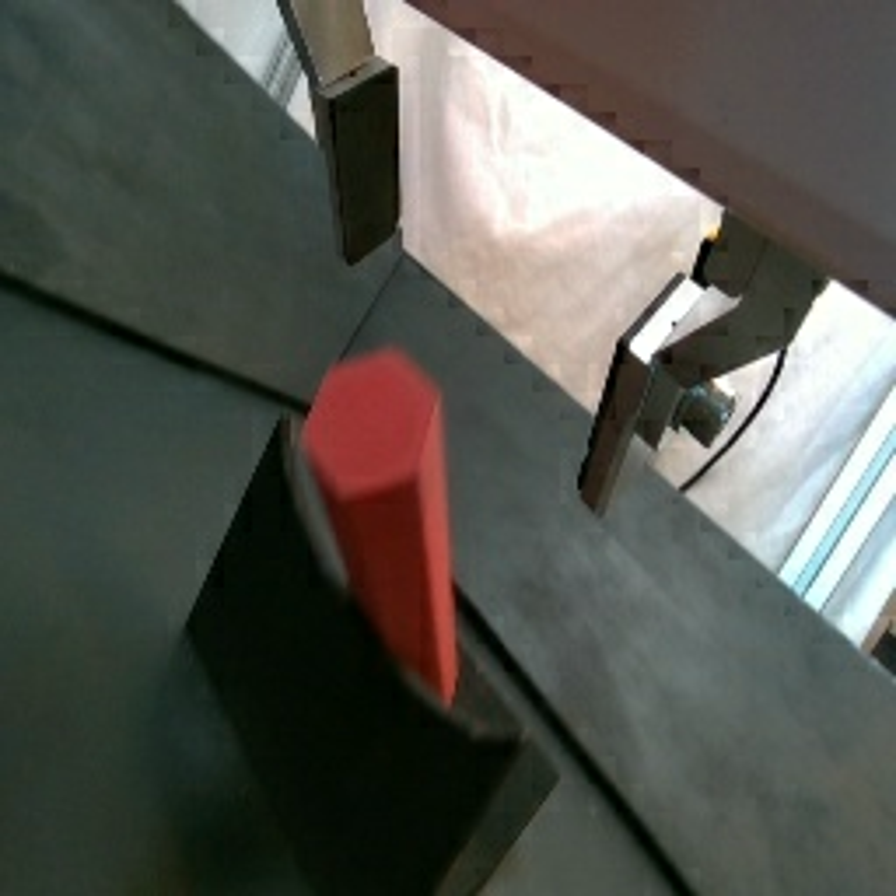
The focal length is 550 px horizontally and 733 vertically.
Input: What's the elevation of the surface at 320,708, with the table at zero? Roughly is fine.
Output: Its height is 3 cm.
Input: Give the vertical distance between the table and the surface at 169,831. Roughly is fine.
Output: Its height is 0 cm.
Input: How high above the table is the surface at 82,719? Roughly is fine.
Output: Its height is 0 cm.
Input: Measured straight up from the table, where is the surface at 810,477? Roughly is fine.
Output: Its height is 22 cm.
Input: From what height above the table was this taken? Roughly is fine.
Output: It's 13 cm up.
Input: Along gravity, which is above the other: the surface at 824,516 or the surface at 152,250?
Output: It's the surface at 824,516.
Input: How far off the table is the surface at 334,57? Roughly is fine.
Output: Its height is 15 cm.
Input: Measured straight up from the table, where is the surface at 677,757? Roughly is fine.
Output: Its height is 4 cm.
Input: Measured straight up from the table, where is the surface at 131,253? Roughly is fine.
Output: Its height is 4 cm.
